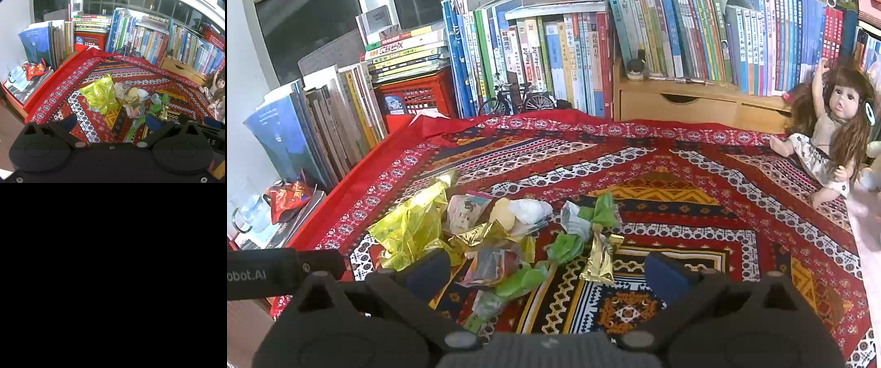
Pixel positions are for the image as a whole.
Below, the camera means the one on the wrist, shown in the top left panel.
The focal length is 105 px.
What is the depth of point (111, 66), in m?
0.575
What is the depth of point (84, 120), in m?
0.344
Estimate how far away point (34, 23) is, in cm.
35.6
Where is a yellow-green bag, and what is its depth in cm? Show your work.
Position in the image: (100, 95)
Opposite edges: (88, 104), (114, 90)
Span in pixels = √((114 − 88)² + (104 − 90)²) = 30 px
True span ≈ 11.2 cm
Distance from the camera = focal length × true span / span in pixels = 105 × 11.2 / 30 = 39.2 cm
